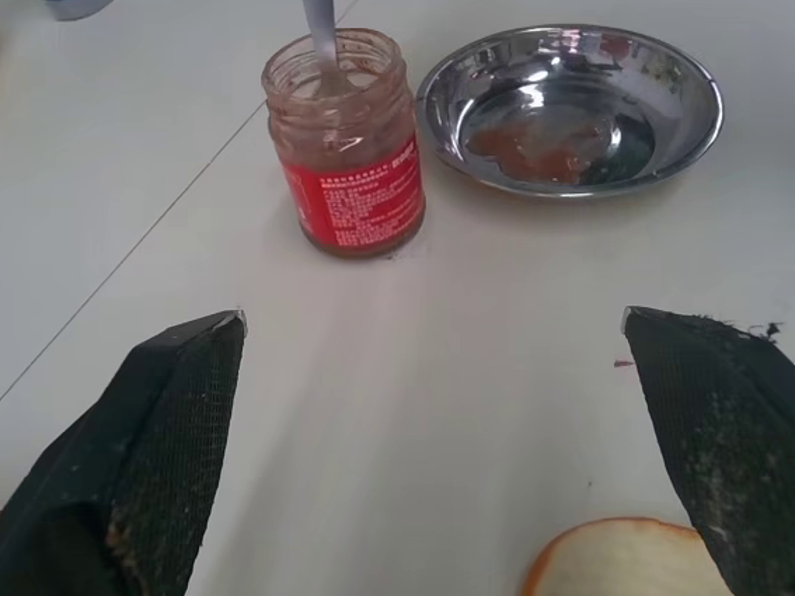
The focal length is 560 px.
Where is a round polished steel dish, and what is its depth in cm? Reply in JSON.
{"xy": [562, 110], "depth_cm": 29.4}
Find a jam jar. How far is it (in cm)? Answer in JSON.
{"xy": [341, 121], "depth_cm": 19.4}
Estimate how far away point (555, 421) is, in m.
0.187
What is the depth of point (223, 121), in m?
0.335
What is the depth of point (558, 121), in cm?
29.0
